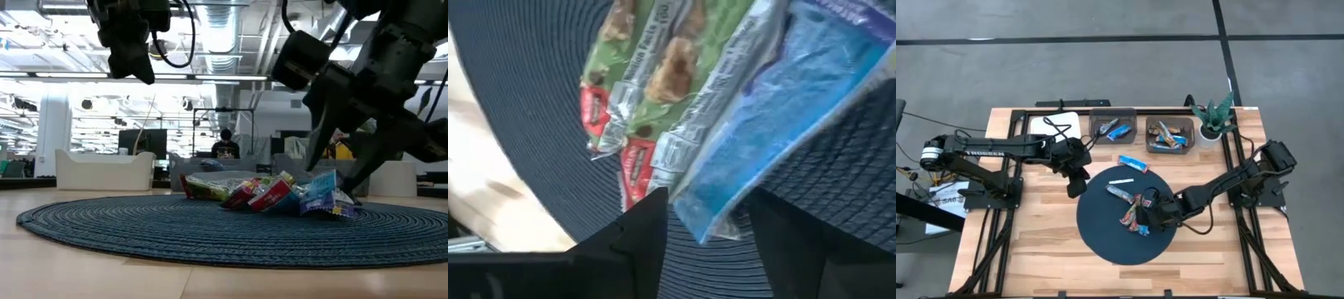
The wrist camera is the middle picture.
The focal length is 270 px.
The blue bar at (795, 109) sits 47 millimeters from the gripper's fingertips.
